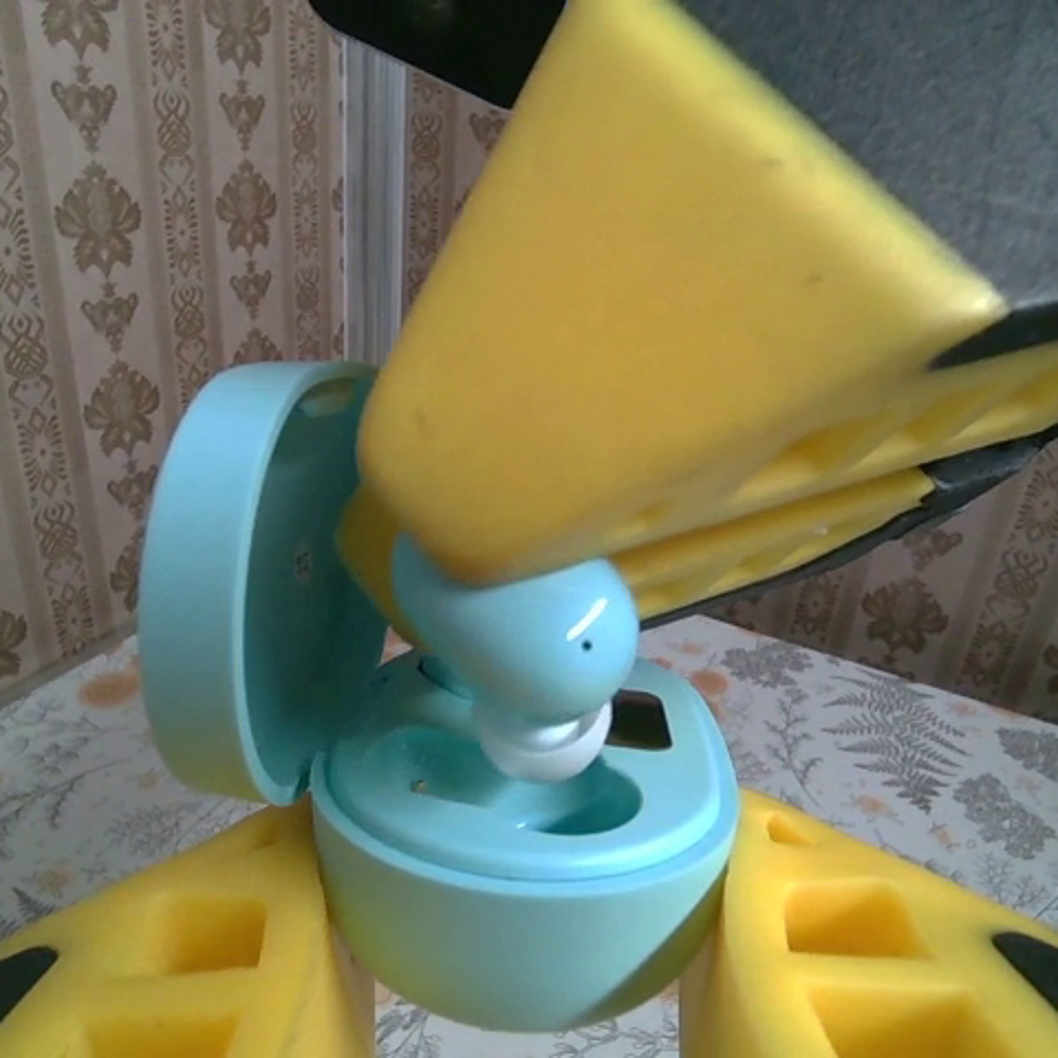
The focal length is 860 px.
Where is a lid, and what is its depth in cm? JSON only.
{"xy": [261, 633], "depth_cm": 7.7}
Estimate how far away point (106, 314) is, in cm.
60.7
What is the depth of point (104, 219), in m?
0.586
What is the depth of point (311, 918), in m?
0.073
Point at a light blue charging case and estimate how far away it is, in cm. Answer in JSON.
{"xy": [514, 904], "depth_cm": 6.9}
